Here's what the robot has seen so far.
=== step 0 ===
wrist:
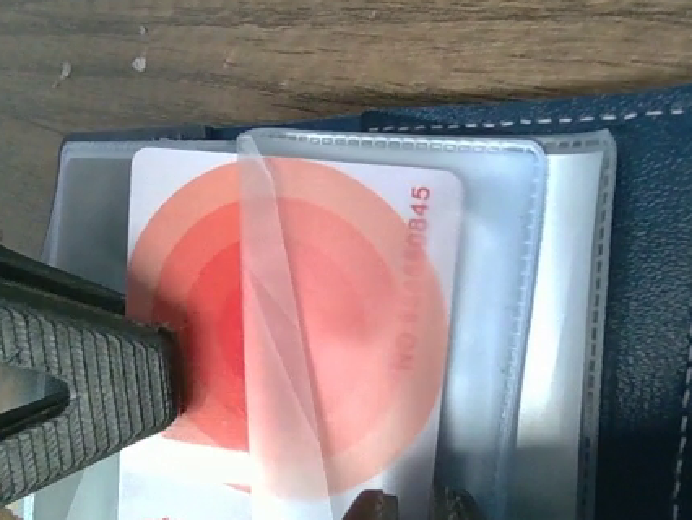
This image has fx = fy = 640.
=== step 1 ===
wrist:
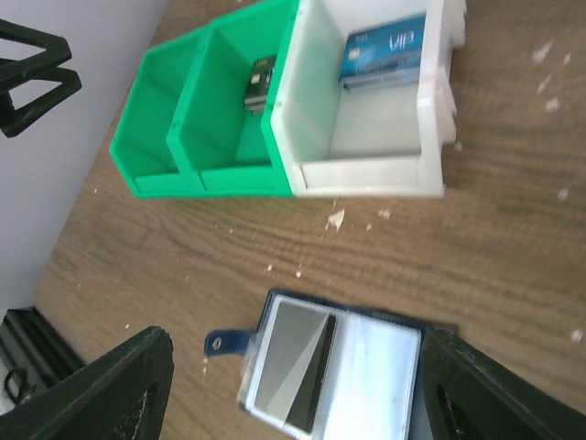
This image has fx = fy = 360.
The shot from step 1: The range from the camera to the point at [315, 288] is 0.301 metres.
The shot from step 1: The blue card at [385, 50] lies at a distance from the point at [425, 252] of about 0.179 metres.
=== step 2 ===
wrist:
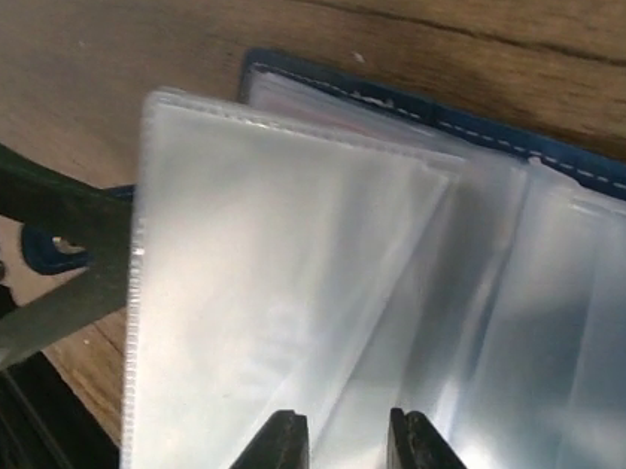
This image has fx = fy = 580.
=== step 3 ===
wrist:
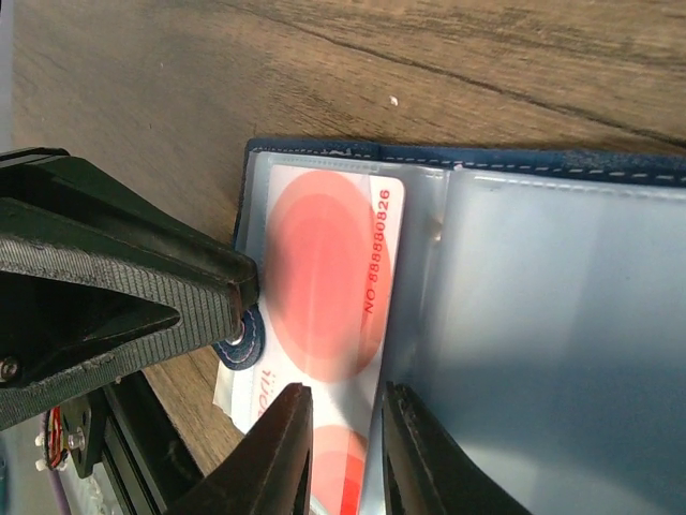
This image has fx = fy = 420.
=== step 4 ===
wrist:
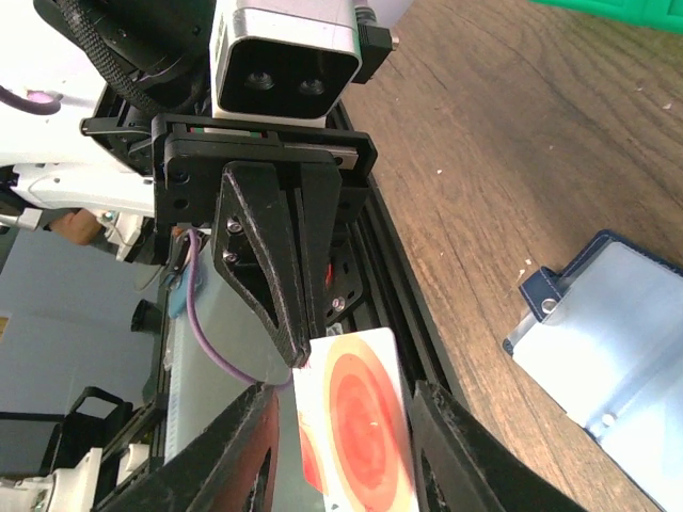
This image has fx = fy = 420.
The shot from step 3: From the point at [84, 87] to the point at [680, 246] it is 0.316 metres.
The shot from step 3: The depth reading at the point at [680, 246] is 0.064 metres.
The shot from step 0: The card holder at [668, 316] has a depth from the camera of 0.072 metres.
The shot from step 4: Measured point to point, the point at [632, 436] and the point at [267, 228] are 0.214 metres apart.
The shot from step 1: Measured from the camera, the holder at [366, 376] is 0.243 metres away.
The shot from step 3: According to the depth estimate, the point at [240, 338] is 0.129 metres from the camera.
